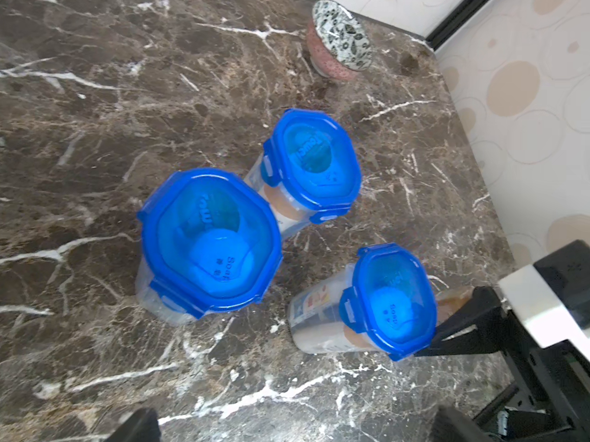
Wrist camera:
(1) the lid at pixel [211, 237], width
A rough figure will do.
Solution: 8 cm
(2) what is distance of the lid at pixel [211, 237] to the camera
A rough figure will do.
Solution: 19 cm.
